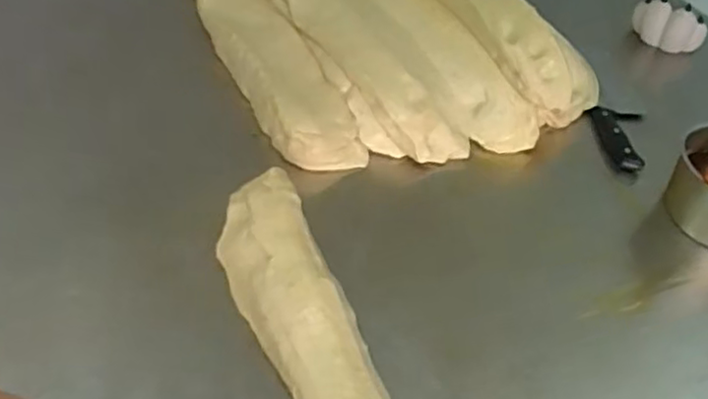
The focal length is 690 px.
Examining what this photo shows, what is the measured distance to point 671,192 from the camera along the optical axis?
34.63 inches

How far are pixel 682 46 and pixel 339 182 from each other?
2.451 feet

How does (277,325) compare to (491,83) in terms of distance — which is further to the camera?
(491,83)

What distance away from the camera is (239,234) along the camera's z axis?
73.6cm

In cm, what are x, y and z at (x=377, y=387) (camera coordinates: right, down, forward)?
(2.4, 16.2, 61.9)

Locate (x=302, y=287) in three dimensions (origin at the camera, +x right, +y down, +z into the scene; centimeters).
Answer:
(-4.6, 8.2, 67.9)

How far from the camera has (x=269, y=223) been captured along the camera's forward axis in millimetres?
742

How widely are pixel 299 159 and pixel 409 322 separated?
0.880 feet

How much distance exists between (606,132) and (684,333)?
0.350 metres

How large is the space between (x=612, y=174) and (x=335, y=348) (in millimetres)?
520

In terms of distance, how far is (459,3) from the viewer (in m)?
1.048

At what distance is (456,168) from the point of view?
921 mm

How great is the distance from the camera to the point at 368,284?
0.773 m

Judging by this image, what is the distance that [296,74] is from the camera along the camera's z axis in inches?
37.77

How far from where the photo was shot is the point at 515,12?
37.82 inches

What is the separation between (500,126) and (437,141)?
0.341ft

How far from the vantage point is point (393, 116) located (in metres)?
0.896

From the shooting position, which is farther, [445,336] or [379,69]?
[379,69]

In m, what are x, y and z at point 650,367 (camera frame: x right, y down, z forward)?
(0.311, 0.176, 0.704)

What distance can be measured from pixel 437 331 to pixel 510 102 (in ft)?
1.279
